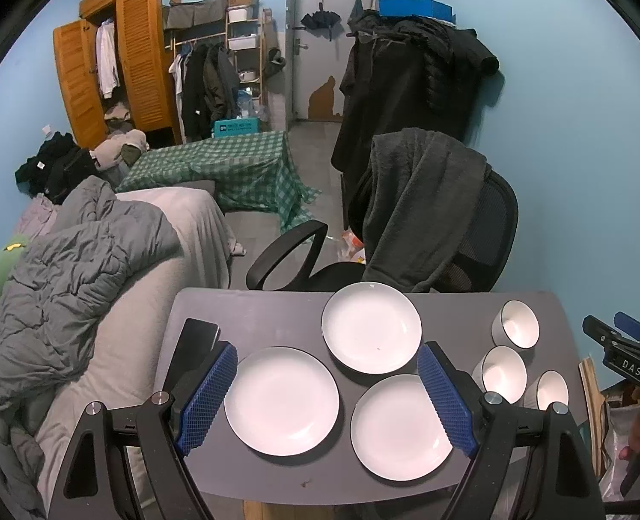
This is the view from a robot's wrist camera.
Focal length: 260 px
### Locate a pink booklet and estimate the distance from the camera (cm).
I can't tell, because I don't see any pink booklet.

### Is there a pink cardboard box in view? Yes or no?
No.

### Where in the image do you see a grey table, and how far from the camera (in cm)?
(250, 313), 44.8 centimetres

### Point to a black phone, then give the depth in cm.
(192, 348), 39.2 centimetres

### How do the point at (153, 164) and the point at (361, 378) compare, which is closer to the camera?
The point at (361, 378).

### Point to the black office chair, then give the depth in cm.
(493, 225), 48.3 centimetres

